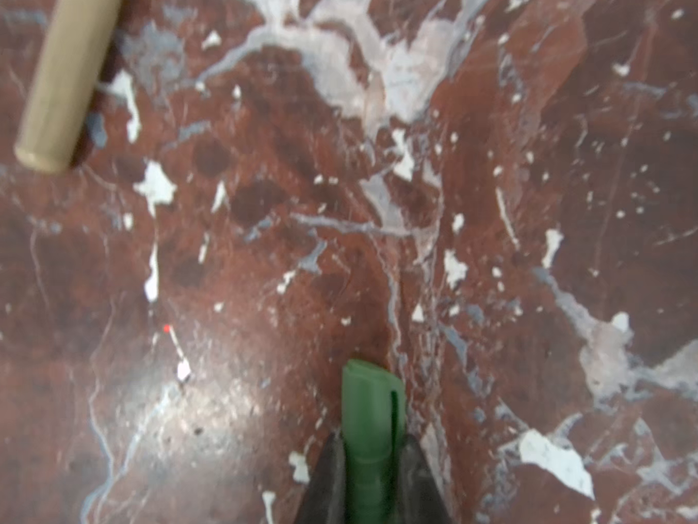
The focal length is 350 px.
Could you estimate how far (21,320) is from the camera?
0.319 ft

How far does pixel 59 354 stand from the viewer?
0.321 feet

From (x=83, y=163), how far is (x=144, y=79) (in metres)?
0.03

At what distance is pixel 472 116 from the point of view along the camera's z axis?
3.63 inches

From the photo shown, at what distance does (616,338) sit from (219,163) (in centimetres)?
12.0

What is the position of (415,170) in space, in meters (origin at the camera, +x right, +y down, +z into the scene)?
(0.018, -0.023, 0.093)

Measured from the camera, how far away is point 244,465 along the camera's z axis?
0.10 metres

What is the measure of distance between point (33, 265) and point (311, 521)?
93mm

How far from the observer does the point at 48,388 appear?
99mm

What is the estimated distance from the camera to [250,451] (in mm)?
100

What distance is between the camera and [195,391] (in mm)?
99

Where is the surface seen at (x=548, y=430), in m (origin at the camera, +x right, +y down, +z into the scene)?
(0.058, 0.046, 0.099)

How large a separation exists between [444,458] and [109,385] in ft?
0.31

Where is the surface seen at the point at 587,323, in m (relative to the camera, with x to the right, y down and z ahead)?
(0.068, 0.017, 0.097)

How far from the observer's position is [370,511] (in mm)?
88

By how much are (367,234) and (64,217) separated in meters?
0.08

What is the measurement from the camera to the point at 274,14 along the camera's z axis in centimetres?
9.1

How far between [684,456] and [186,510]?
0.475 feet
